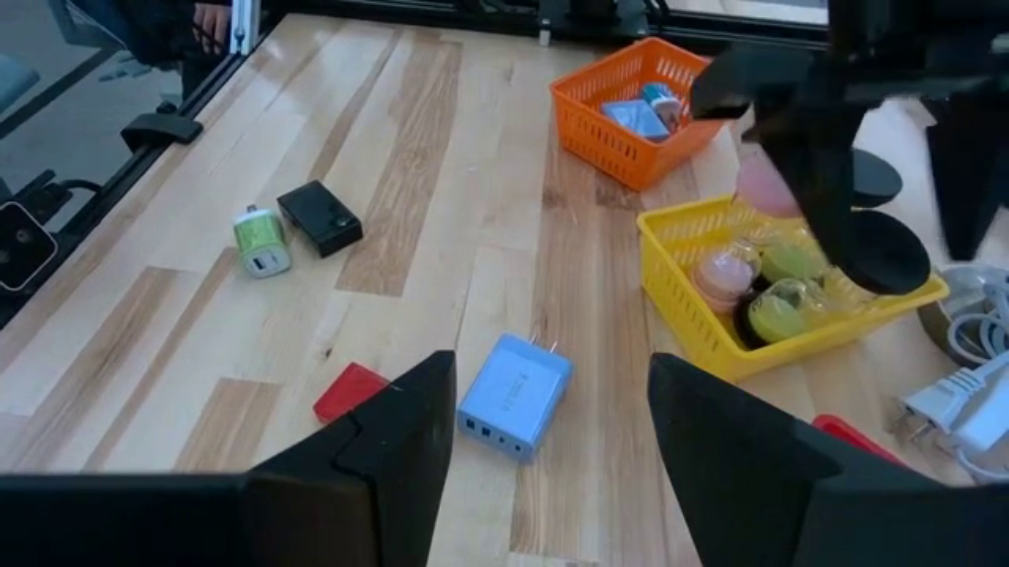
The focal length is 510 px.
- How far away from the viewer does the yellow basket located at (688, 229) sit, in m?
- 0.341m
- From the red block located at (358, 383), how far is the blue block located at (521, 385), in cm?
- 8.9cm
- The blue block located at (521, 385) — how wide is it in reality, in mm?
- 45mm
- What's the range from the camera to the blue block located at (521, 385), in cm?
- 27.4cm
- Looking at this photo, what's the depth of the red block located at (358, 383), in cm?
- 28.1cm
